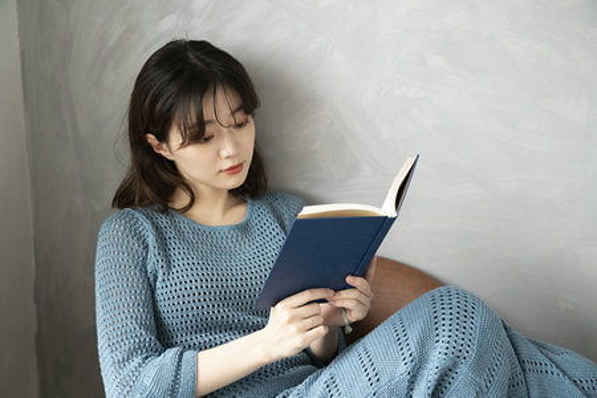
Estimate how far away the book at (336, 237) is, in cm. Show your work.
Edges: (254, 308), (418, 155)
Physical size ~ 30.3 cm
Size in pixels = sqrt((418 - 254)**2 + (308 - 155)**2) = 224 px
Focal length ~ 760 px
Depth = focal length * physical size / size in pixels = 760 * 30.3 / 224 = 102.8 cm
